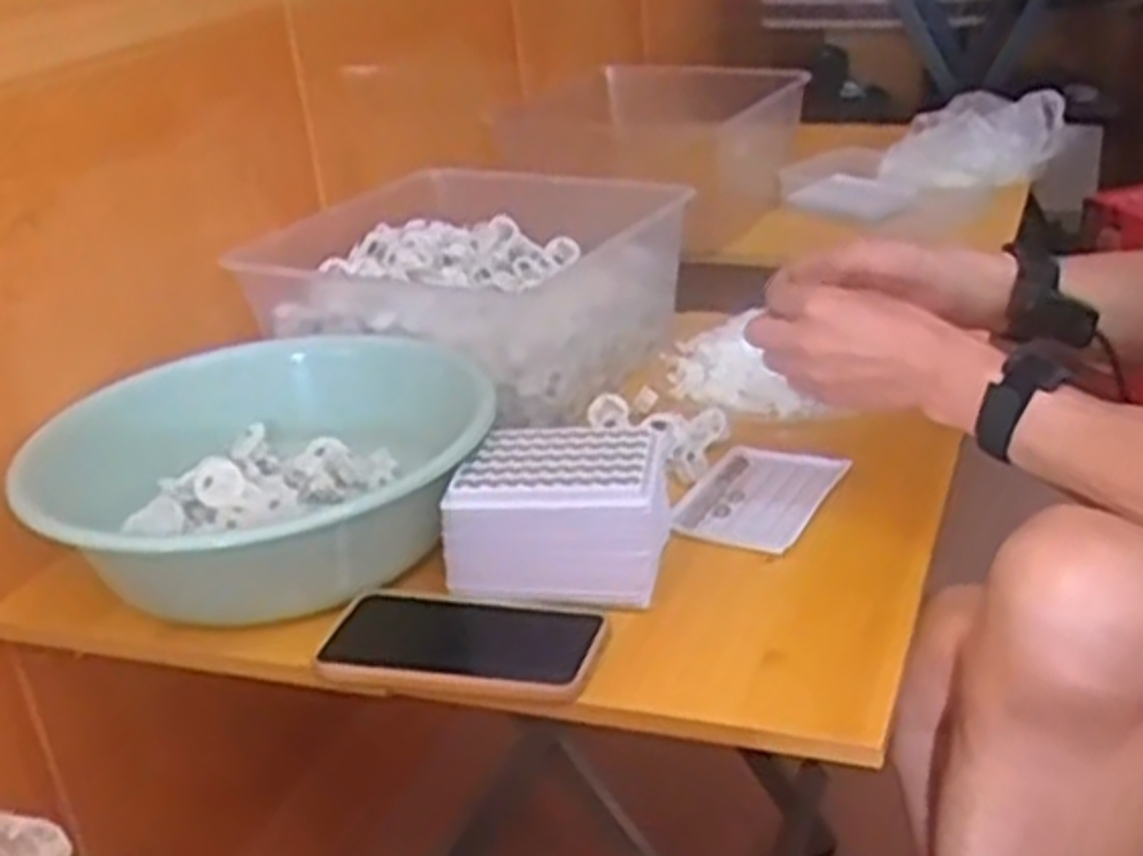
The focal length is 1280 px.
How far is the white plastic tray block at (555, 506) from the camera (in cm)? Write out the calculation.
Opposite edges: (441, 517), (670, 517)
Physical span ≈ 15.1 cm
Span in the image = 670 − 441 = 229 px
Distance = focal length × physical span ÷ span in the image = 1280 × 15.1 ÷ 229 = 84.4 cm
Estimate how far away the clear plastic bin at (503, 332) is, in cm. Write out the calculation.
Opposite edges: (220, 261), (676, 297)
Physical span ≈ 40.3 cm
Span in the image = √((676 − 220)² + (297 − 261)²) = 457 px
Distance = focal length × physical span ÷ span in the image = 1280 × 40.3 ÷ 457 = 112.9 cm
